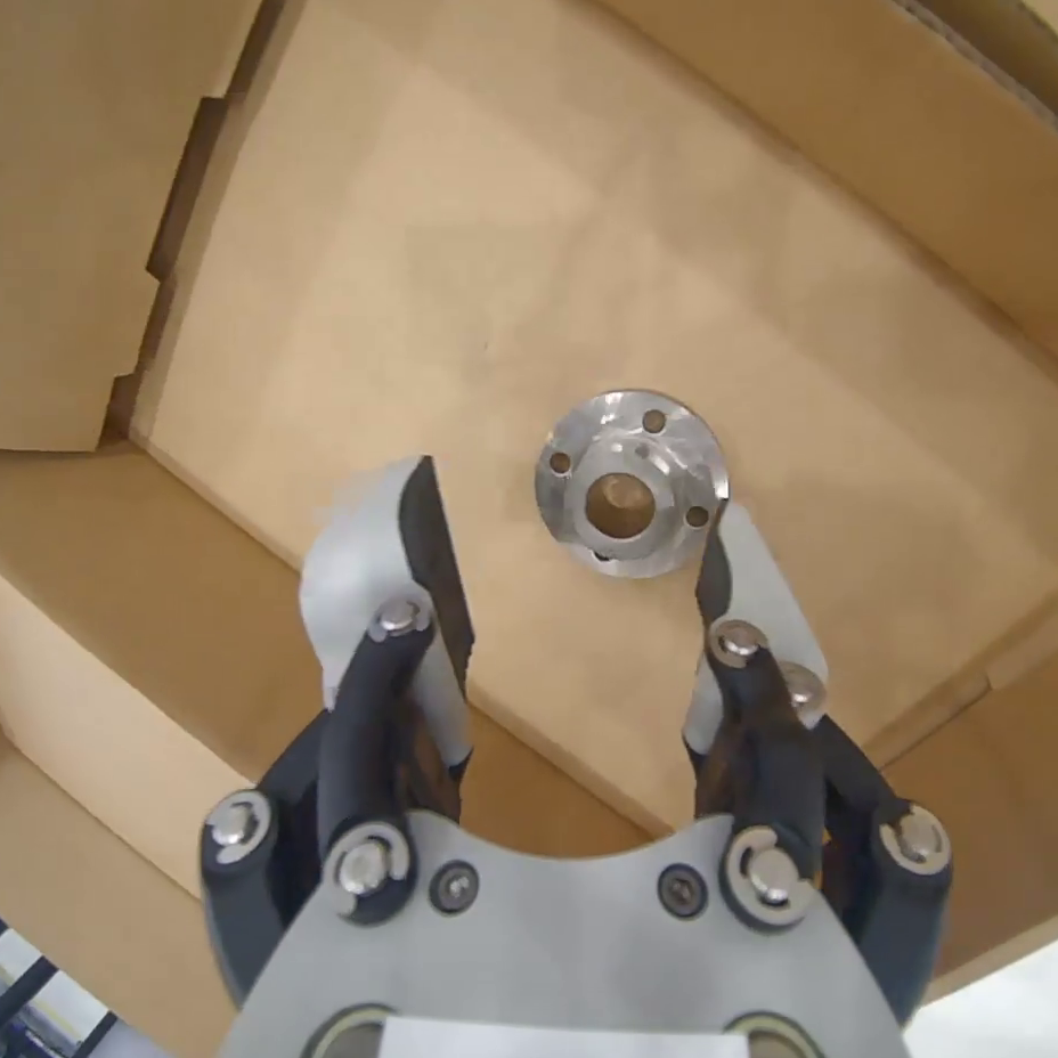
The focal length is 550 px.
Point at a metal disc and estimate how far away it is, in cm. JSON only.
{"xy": [628, 474], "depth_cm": 15.2}
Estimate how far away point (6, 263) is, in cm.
12.1
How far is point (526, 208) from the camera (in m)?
0.14
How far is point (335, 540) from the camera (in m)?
0.10
